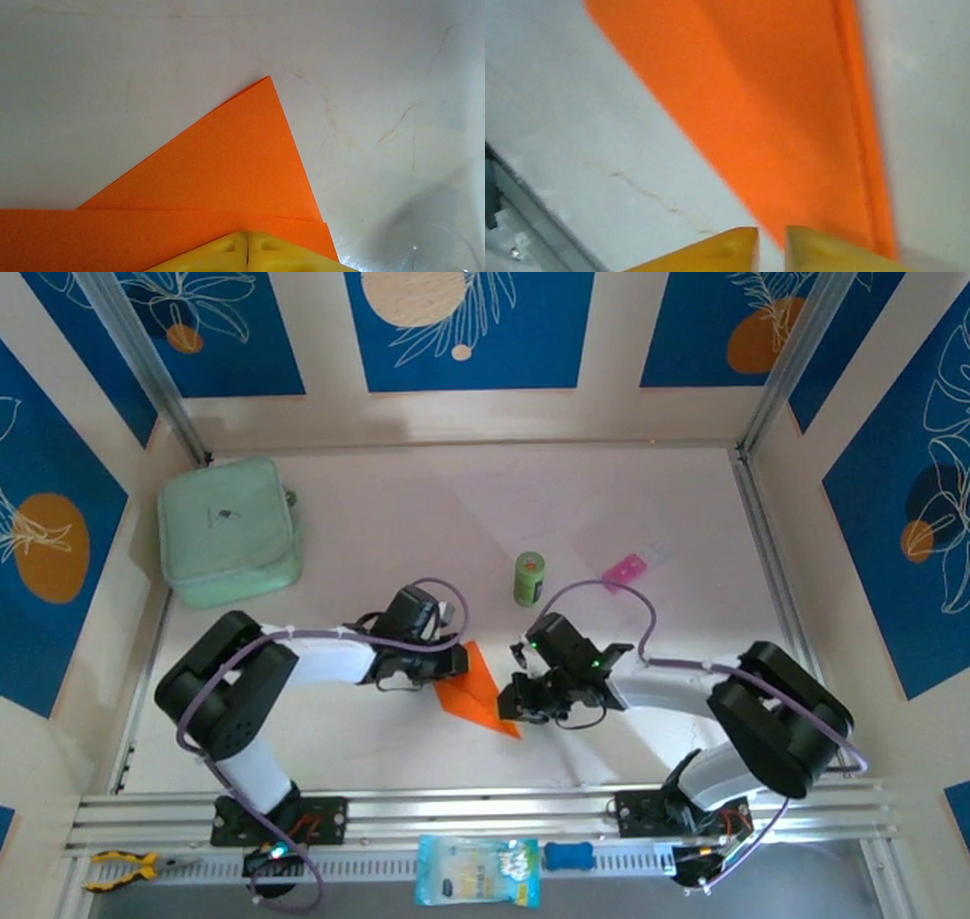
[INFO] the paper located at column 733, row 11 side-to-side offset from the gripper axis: Left by 0.9 cm.
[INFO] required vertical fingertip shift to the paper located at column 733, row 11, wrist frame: Up by 4.0 cm.
